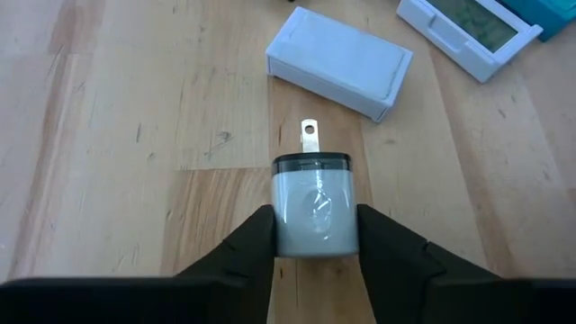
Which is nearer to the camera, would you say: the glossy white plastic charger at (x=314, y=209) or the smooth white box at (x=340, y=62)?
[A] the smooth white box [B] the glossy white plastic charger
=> [B] the glossy white plastic charger
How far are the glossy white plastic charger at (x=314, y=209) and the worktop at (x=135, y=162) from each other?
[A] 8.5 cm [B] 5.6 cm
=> [A] 8.5 cm
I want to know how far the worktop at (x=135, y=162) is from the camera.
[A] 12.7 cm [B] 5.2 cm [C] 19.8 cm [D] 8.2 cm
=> [A] 12.7 cm
